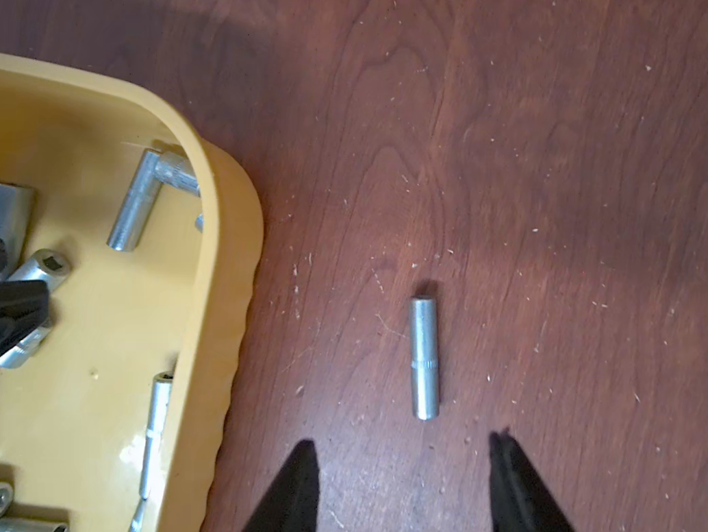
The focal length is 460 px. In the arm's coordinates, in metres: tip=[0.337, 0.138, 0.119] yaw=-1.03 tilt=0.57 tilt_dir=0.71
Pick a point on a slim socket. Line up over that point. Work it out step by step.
Slim socket: at (425, 357)
Spot straight below the gripper: (444, 358)
Offset right in the picture ≈ -0.007 m
Offset up in the picture ≈ 0.002 m
Picture right, in the arm's axes = (cos(yaw), sin(yaw)) = (cos(-1.03), sin(-1.03)) = (0.515, -0.857)
Picture up, in the arm's axes = (-sin(yaw), cos(yaw)) = (0.857, 0.515)
Move = offset right · picture right + offset up · picture up = -0.007 · (0.515, -0.857) + 0.002 · (0.857, 0.515) = (-0.002, 0.007) m
New position = tip + move = (0.337, 0.138) + (-0.002, 0.007) = (0.335, 0.145) m
Length of the move = √((-0.002)² + 0.007²) = 0.007 m
Lined up to begin with (within 0.02 m)? 0.007 < 0.02, so yes
